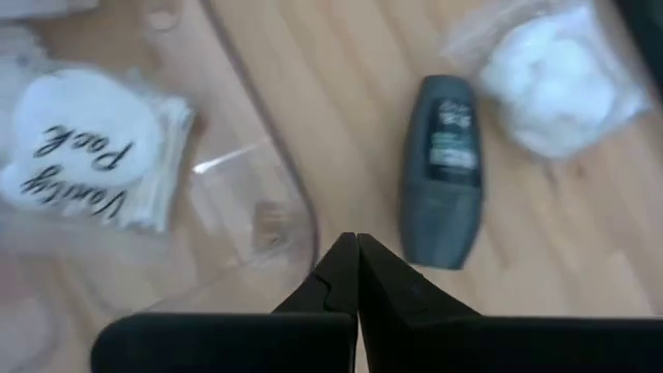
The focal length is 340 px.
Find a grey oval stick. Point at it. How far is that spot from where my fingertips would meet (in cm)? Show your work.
Where the fingertips would meet: at (361, 246), depth: about 10.9 cm
Grey oval stick: at (444, 187), depth: about 17.5 cm
Ahead = object depth - fingertip depth = 17.5 - 10.9 = 6.6 cm
Right of the fingertips: about 5.0 cm
Down from the fingertips: about -1.9 cm
Distance = sqrt(ahead^2 + right^2 + down^2) = sqrt(6.6^2 + 5.0^2 + (-1.9)^2) = 8.5 cm
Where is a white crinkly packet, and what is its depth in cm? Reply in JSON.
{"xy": [565, 77], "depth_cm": 19.2}
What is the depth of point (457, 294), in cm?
21.1
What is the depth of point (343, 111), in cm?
21.0
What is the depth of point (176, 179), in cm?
20.1
